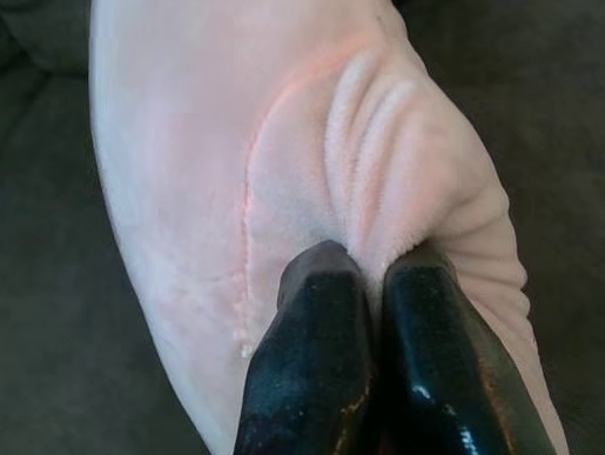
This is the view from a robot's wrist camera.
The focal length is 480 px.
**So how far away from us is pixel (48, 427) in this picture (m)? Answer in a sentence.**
Pixel (48, 427) has a depth from the camera of 0.482 metres.

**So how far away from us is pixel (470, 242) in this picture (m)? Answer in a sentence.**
Pixel (470, 242) has a depth from the camera of 0.093 metres.

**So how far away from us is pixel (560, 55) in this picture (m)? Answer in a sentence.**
Pixel (560, 55) has a depth from the camera of 0.351 metres.

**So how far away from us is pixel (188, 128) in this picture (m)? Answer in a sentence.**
Pixel (188, 128) has a depth from the camera of 0.123 metres.

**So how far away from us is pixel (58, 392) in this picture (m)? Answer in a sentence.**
Pixel (58, 392) has a depth from the camera of 0.478 metres.

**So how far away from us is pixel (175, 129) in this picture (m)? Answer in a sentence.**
Pixel (175, 129) has a depth from the camera of 0.127 metres.

